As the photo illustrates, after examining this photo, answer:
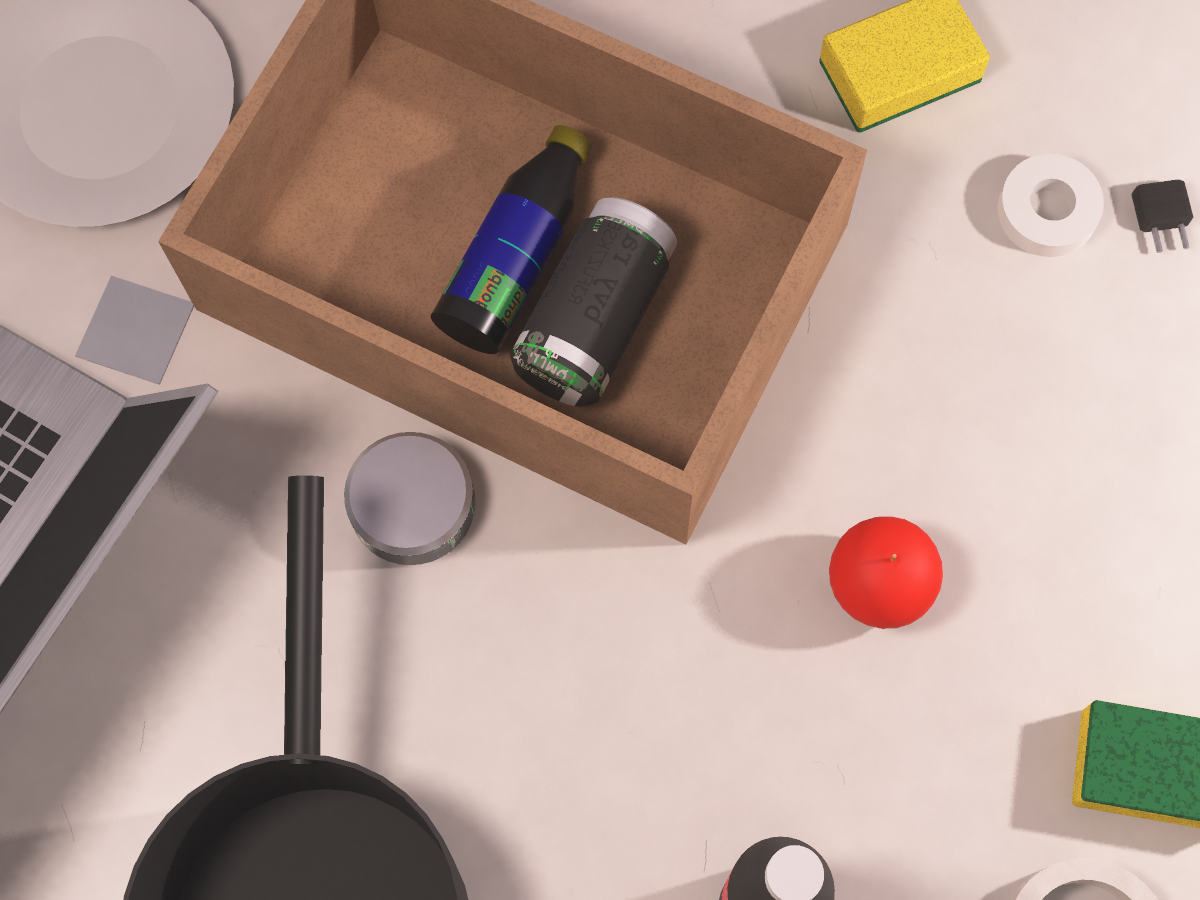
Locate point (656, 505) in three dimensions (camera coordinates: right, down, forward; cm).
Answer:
(3.6, 3.6, 128.7)

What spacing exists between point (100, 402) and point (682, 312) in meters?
0.403

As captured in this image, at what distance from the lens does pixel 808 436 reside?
53.66 inches

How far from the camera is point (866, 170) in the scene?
1.422 metres

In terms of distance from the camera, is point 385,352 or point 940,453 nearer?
point 385,352

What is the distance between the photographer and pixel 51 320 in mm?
1394

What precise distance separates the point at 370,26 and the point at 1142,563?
0.657 meters

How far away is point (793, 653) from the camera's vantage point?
1.318m

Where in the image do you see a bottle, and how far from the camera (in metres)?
(513,245), 1.349 metres

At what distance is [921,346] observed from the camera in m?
1.382

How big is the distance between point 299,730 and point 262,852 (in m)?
0.134

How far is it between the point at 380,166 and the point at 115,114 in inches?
7.73

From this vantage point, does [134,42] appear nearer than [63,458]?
No

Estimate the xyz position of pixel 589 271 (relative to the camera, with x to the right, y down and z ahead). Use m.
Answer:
(-0.007, -0.118, 1.326)

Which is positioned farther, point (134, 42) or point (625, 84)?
point (134, 42)

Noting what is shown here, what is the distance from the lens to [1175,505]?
1346 mm

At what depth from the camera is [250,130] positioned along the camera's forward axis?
1.311 meters

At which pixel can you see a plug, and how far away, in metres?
[1163, 209], 1.392 metres

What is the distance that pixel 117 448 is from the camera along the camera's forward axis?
127.6 centimetres
